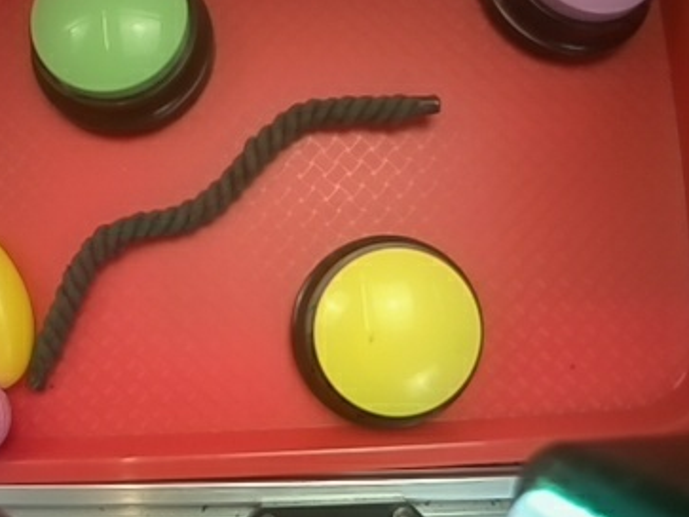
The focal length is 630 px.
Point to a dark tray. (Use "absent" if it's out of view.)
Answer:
absent
I'd like the distance from the camera to pixel 21,160.
Answer:
Close to 11.5 in.
Point to a green button, then give the depth in inches. (Use "absent" if it's out of view.)
Answer:
118,27, 10.7 in
Point to the red tray. (Use "absent" if it's out of view.)
Answer:
615,238
Where in the image can you see the yellow-topped button? (Use "absent" if it's out of view.)
Answer:
391,331
Please estimate how far pixel 488,95 lies from pixel 469,289.
Answer:
About 4.3 in apart.
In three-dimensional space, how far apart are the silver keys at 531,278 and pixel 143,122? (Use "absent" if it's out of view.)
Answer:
absent
